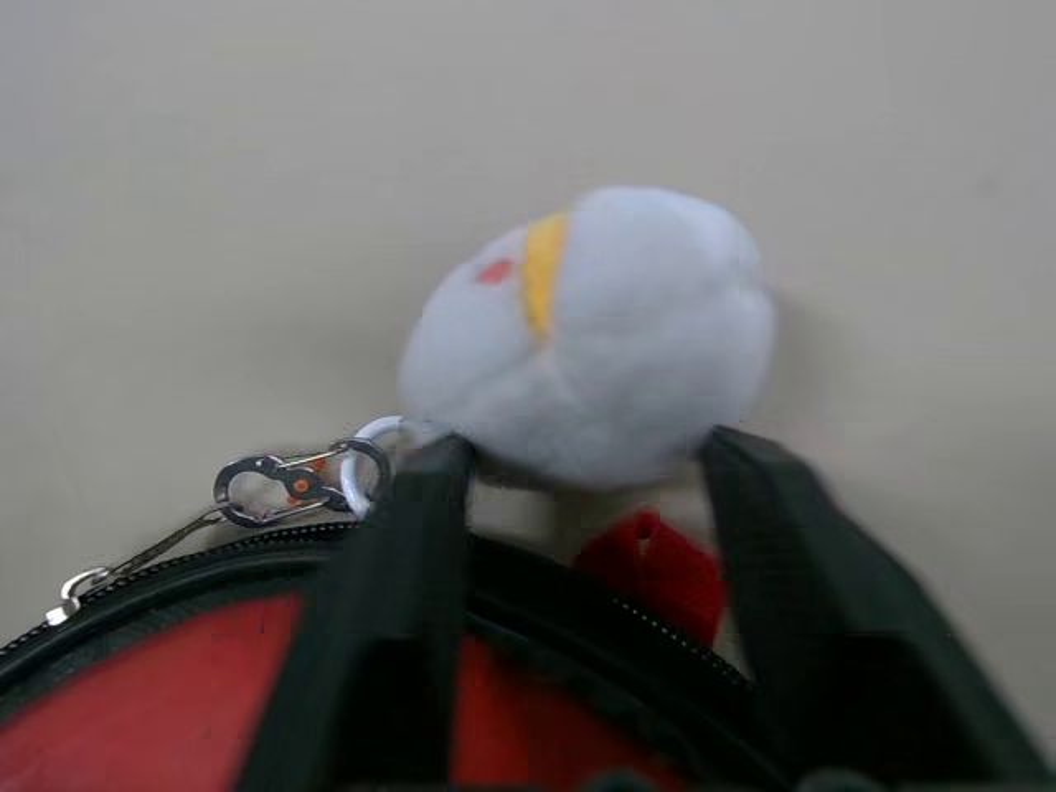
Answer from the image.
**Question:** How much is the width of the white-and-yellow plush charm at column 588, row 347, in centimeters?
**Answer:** 5.4 cm

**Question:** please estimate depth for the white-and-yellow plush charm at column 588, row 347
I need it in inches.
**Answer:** 3.5 in

